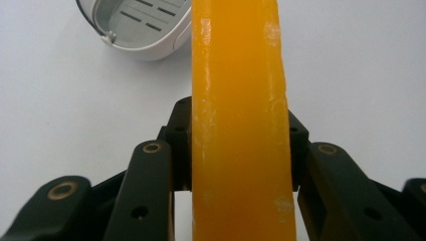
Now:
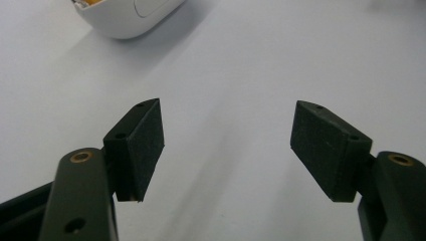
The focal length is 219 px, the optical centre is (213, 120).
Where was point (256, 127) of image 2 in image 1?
hidden
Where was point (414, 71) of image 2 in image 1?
out of view
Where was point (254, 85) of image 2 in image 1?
[286, 92]
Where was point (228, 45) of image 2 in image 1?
hidden
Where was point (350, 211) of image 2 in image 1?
hidden
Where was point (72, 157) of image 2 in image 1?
on the gripper
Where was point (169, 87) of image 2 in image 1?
hidden
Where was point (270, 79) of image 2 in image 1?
[301, 84]
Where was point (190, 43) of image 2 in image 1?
hidden
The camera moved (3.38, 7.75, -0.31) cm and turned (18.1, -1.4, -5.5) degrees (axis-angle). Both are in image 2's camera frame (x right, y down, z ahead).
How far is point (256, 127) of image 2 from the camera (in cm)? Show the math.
Same point in image 1: hidden, so can't triangulate
Depth: about 18.5 cm
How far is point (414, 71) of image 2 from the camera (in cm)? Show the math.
Same point in image 1: out of view, so can't triangulate
Depth: about 21.5 cm
